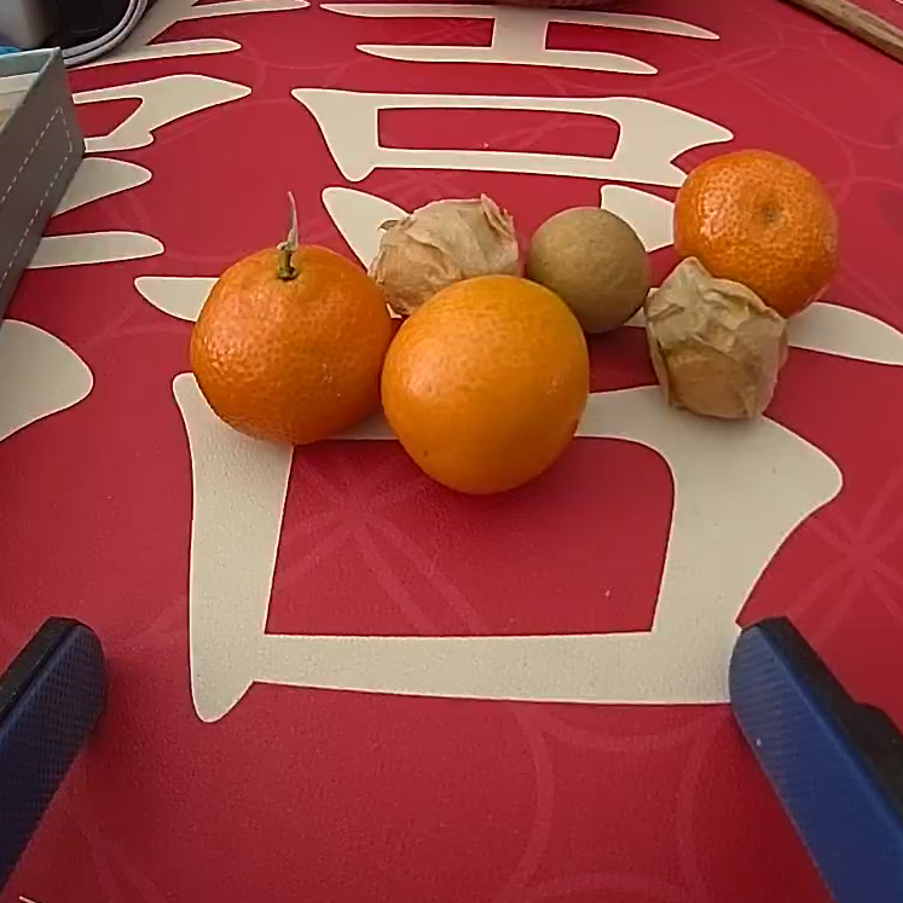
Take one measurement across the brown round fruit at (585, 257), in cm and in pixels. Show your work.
Physical size ≈ 2.4 cm
Endpoints: (547, 221), (640, 309)
Size in pixels = √((640 - 547)² + (309 - 221)²) = 128 px
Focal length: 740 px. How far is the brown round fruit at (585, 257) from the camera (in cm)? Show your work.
Distance = focal length × physical size / size in pixels = 740 × 2.4 / 128 = 13.9 cm
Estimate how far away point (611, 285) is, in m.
0.135
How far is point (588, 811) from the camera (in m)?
0.098
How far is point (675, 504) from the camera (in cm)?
12.9
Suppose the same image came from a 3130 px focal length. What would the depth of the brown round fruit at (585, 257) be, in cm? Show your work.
Distance = focal length × physical size / size in pixels = 3130 × 2.4 / 128 = 58.7 cm
